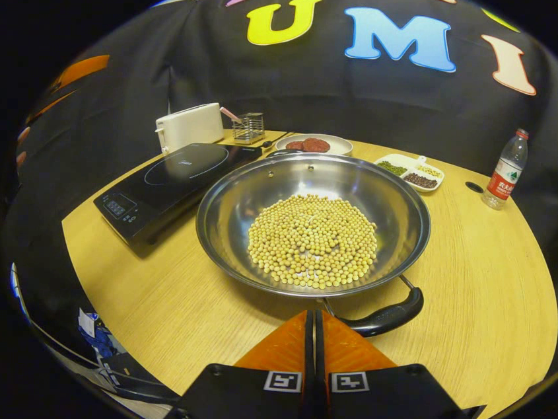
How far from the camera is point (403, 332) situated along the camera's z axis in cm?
15.1

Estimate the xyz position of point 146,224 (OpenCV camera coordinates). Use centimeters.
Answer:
(-19.0, 1.9, 25.8)

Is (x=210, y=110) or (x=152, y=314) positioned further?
(x=210, y=110)

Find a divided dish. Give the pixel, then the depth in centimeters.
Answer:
[413, 170], 42.7 centimeters

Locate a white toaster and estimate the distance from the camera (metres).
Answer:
(189, 125), 0.560 metres

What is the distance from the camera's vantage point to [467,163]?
0.47 m

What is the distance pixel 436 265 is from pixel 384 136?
55.2 cm

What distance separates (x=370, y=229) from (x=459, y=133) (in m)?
0.56

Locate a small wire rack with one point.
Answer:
(248, 127)

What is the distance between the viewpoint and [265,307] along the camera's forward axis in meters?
0.20

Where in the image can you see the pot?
(313, 223)

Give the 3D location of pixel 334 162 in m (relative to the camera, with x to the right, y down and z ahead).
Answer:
(0.087, -0.086, 0.324)

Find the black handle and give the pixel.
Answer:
[386,316]

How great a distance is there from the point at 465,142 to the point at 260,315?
29.47 inches

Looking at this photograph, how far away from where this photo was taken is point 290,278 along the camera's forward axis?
0.22m

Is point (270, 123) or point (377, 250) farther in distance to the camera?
point (270, 123)

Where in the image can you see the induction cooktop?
(175, 180)

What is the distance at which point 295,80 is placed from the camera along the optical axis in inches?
25.35

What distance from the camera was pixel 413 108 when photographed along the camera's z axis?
19.39 inches

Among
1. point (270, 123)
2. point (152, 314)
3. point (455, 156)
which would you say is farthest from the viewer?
point (270, 123)

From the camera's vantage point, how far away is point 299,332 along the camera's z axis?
108mm

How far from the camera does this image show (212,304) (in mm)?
205

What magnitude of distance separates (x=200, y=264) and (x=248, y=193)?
0.13 meters
